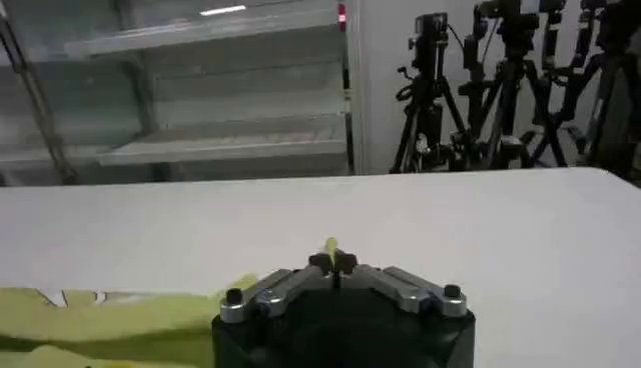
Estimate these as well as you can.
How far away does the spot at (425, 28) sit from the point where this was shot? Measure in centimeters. 93.7 cm
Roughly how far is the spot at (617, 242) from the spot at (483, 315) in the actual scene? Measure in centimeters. 19.6 cm
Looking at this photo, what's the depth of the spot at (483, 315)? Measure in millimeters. 274 mm
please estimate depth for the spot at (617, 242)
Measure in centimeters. 34.6 cm
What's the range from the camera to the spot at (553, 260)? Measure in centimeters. 32.8 cm
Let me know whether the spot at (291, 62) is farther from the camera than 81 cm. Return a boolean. true
